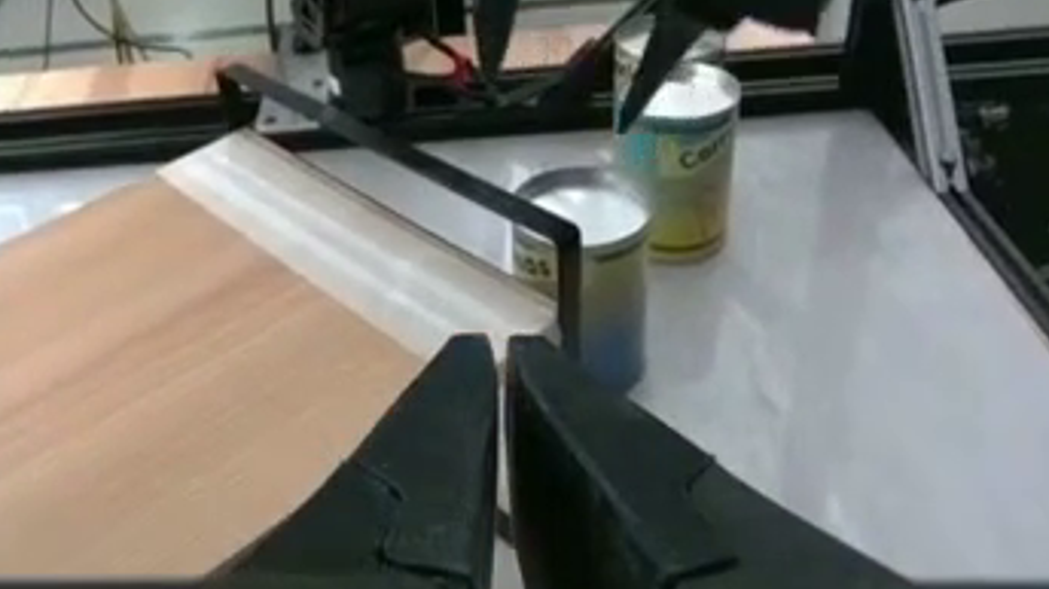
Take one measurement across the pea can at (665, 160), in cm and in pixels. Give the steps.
True size ~ 6.2 cm
Edges: (621, 157), (734, 167)
Apparent size = sqrt((734 - 621)**2 + (167 - 157)**2) = 113 px
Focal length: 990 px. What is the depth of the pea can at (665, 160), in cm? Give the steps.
Depth = focal length * true size / apparent size = 990 * 6.2 / 113 = 54.3 cm
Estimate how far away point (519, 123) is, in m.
0.718
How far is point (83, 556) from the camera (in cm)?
26.6
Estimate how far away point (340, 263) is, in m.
0.365
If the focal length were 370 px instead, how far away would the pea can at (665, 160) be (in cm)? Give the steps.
Depth = focal length * true size / apparent size = 370 * 6.2 / 113 = 20.3 cm
